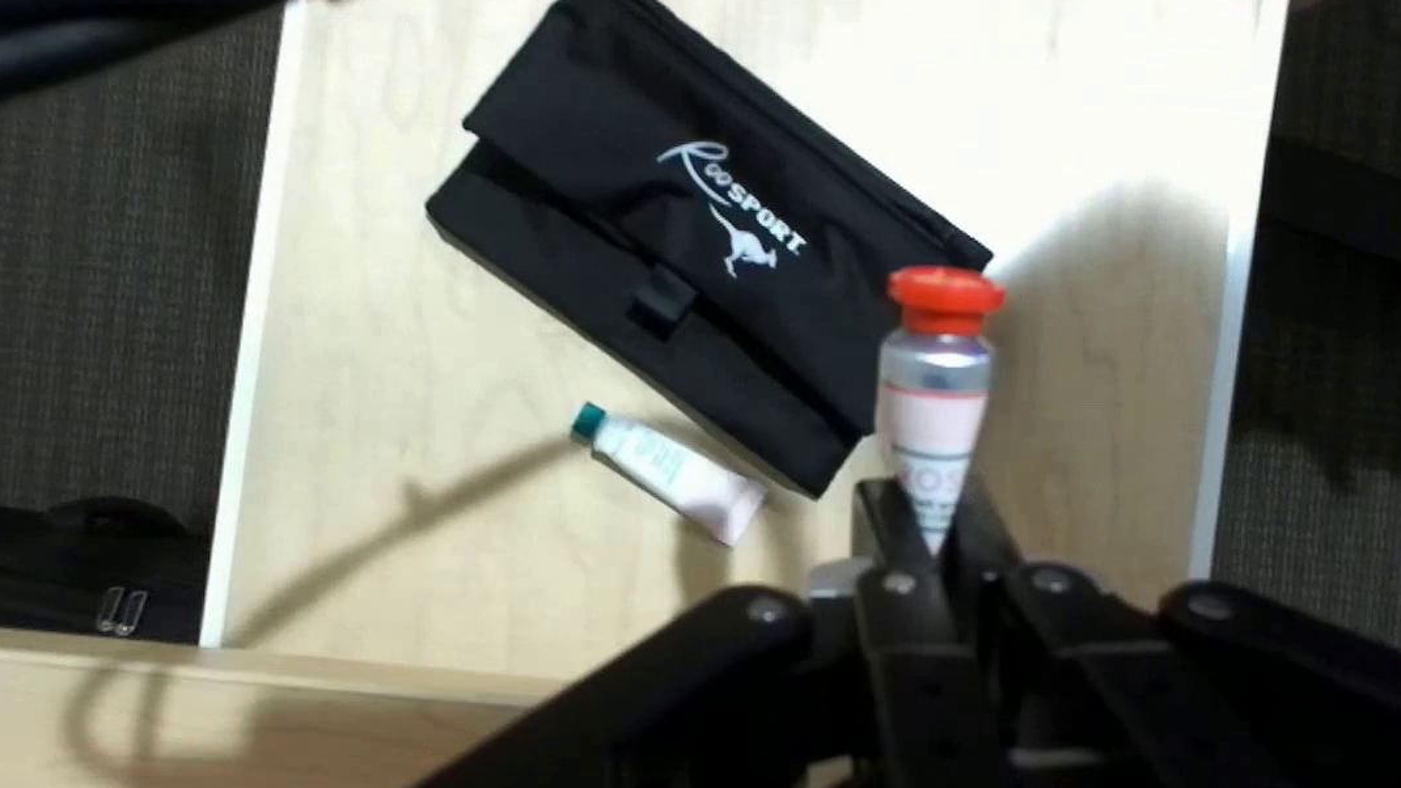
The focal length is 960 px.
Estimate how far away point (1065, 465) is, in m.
0.34
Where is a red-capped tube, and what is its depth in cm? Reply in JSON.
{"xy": [935, 412], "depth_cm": 15.4}
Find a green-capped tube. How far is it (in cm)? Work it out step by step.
Location: (676, 470)
Edge pixels: (573, 421), (752, 517)
Span in the image = sqrt((752 - 573)**2 + (517 - 421)**2) = 203 px
Real span ~ 7.0 cm
Distance from the camera = focal length * real span / span in the image = 960 * 7.0 / 203 = 33.1 cm
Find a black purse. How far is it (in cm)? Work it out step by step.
Location: (695, 268)
Edge pixels: (607, 356), (793, 107)
Span in the image = sqrt((793 - 607)**2 + (356 - 107)**2) = 311 px
Real span ~ 10.6 cm
Distance from the camera = focal length * real span / span in the image = 960 * 10.6 / 311 = 32.7 cm
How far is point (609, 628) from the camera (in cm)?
33.6
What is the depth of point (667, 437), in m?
0.33
